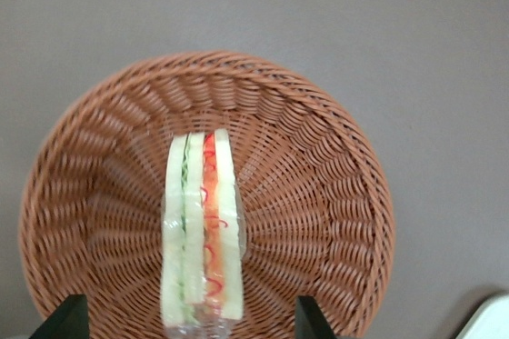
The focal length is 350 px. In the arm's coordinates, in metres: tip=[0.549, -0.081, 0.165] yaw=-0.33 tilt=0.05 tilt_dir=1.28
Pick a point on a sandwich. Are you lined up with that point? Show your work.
Sandwich: pixel (203, 238)
Where the gripper would land: (200, 264)
Offset right in the picture ≈ 0.001 m
Offset up in the picture ≈ 0.013 m
Picture right, in the arm's axes = (cos(yaw), sin(yaw)) = (cos(-0.33), sin(-0.33)) = (0.946, -0.324)
Picture up, in the arm's axes = (-sin(yaw), cos(yaw)) = (0.324, 0.946)
Move = offset right * picture right + offset up * picture up = 0.001 * (0.946, -0.324) + 0.013 * (0.324, 0.946) = (0.005, 0.012) m
New position = tip + move = (0.549, -0.081) + (0.005, 0.012) = (0.554, -0.069) m
Length of the move = sqrt(0.005^2 + 0.012^2) = 0.013 m
Lined up (within 0.02 m)? 0.013 < 0.02, so yes
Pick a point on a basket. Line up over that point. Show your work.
Basket: pixel (99, 156)
Where the gripper would land: (200, 264)
Offset right in the picture ≈ -0.091 m
Offset up in the picture ≈ 0.064 m
Picture right, in the arm's axes = (cos(yaw), sin(yaw)) = (cos(-0.33), sin(-0.33)) = (0.946, -0.324)
Picture up, in the arm's axes = (-sin(yaw), cos(yaw)) = (0.324, 0.946)
Move = offset right * picture right + offset up * picture up = -0.091 * (0.946, -0.324) + 0.064 * (0.324, 0.946) = (-0.065, 0.090) m
New position = tip + move = (0.549, -0.081) + (-0.065, 0.090) = (0.484, 0.009) m
Length of the move = sqrt((-0.065)^2 + 0.090^2) = 0.111 m
Lined up before moving (within 0.02 m)? 0.111 >= 0.02, so no
